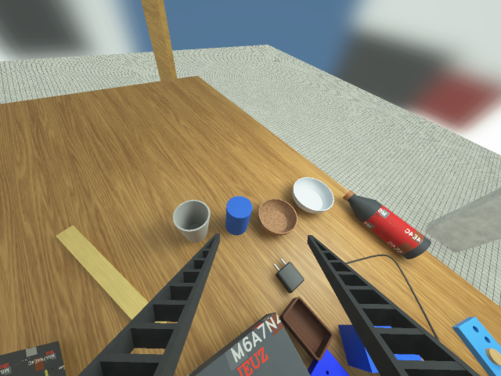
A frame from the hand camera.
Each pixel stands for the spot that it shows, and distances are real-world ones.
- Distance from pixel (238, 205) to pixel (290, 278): 17.2cm
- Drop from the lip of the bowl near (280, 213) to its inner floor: 2.7cm
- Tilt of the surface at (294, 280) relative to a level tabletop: 0 deg
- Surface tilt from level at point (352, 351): 90 deg
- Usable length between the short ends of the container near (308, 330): 6.9cm
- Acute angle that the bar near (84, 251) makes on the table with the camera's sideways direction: 34 deg
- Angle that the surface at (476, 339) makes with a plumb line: 90 deg
